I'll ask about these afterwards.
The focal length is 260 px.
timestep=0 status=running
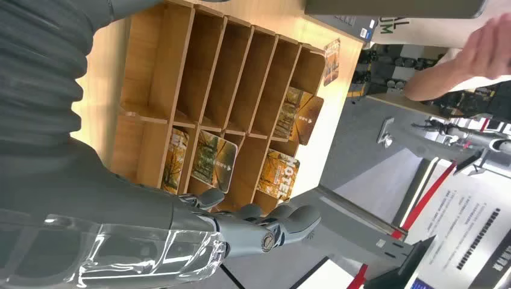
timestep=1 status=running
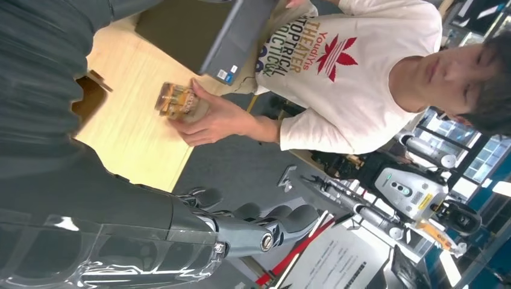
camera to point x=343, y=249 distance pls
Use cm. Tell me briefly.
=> Around 751.4cm.
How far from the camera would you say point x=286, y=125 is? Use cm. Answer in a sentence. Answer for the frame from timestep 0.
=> Its depth is about 30.2cm.
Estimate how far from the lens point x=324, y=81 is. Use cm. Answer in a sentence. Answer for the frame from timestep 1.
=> It's roughly 73.4cm from the lens.
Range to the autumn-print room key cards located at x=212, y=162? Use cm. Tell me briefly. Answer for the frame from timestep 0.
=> Approximately 27.7cm.
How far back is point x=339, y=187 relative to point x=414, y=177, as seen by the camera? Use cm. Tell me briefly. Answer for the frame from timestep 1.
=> About 32.9cm further away.
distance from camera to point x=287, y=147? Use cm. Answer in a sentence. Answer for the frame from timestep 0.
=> Its depth is about 31.1cm.
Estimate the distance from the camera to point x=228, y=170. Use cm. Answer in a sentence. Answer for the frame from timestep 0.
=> It's 26.7cm away.
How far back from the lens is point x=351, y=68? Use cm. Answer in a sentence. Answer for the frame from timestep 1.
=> I'd estimate 70.1cm.
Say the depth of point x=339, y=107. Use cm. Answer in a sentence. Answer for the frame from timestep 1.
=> It's roughly 71.5cm from the lens.
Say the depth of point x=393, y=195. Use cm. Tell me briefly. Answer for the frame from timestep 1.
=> Somewhere near 184.5cm.
